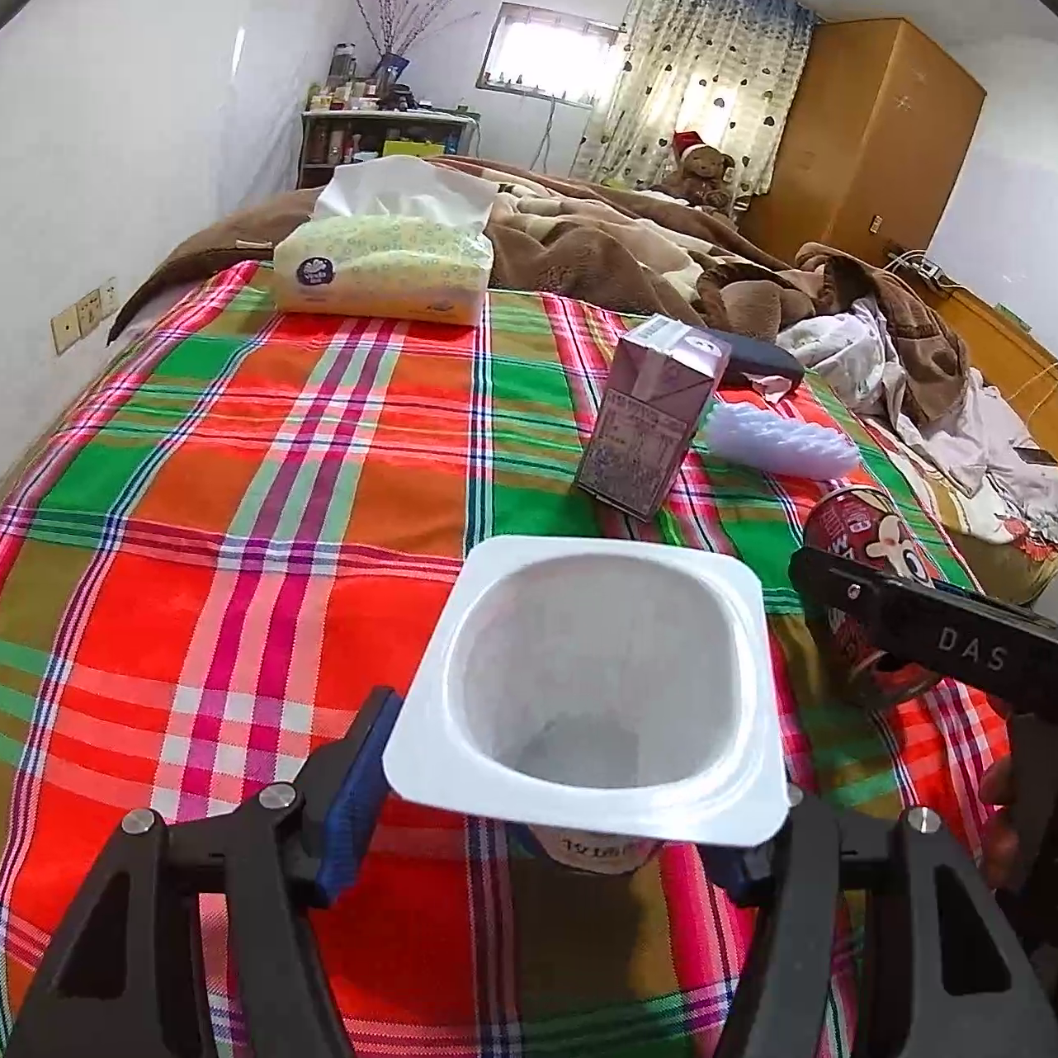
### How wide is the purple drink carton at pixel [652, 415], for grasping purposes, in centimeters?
3.7cm

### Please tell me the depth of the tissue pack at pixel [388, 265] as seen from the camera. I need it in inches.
10.0in

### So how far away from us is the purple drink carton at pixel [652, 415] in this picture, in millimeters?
175mm

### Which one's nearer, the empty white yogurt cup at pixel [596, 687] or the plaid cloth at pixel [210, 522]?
the empty white yogurt cup

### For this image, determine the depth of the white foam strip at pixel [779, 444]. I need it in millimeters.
231mm

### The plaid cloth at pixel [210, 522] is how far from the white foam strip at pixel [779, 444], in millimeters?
254mm

